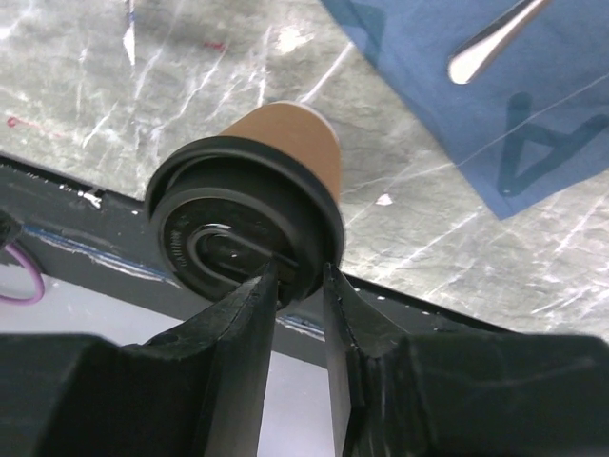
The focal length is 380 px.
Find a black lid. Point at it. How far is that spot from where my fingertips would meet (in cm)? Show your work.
Where the fingertips would meet: pixel (298, 273), depth ≈ 14.9 cm
Black lid: pixel (233, 205), depth ≈ 13.9 cm
Ahead = object depth - fingertip depth = 13.9 - 14.9 = -1.0 cm
Right of the fingertips ≈ -2.4 cm
Down from the fingertips ≈ -2.6 cm
Total distance = √(ahead² + right² + down²) = √((-1.0)² + (-2.4)² + (-2.6)²) = 3.7 cm
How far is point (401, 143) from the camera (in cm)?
21.9
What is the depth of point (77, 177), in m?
0.285
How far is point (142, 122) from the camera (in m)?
0.245
